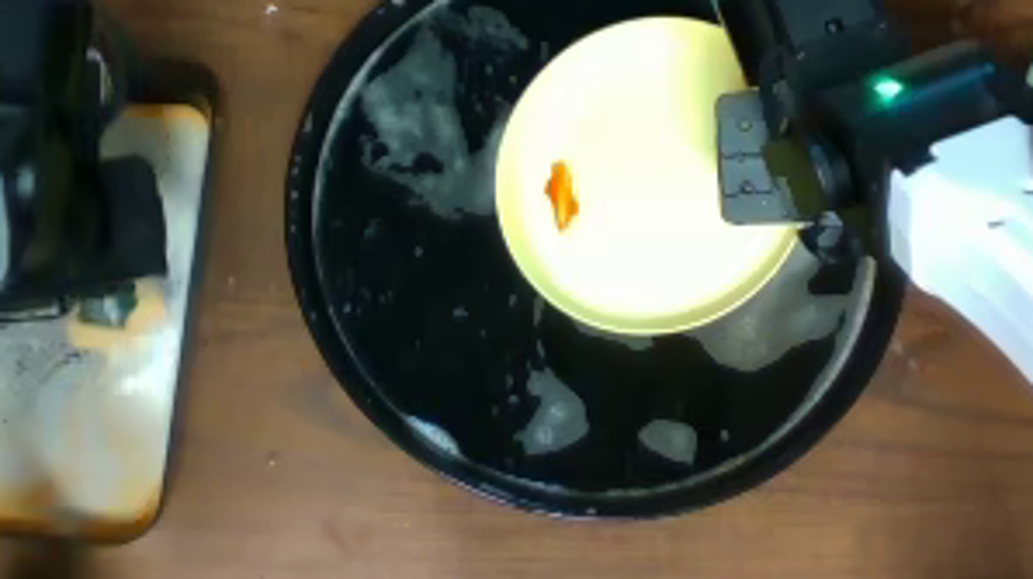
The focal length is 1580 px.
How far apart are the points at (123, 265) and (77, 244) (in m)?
0.042
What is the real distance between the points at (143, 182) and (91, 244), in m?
0.045
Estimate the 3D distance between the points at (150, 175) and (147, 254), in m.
0.040
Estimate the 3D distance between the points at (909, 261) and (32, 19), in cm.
37.2
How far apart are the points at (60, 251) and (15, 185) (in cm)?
11.3
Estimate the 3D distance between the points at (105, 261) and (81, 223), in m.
0.048
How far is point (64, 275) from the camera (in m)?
0.765
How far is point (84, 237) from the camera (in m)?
0.749
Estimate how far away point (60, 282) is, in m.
0.778
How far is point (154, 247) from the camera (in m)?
0.781
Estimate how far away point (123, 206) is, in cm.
78.7
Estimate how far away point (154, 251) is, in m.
0.780
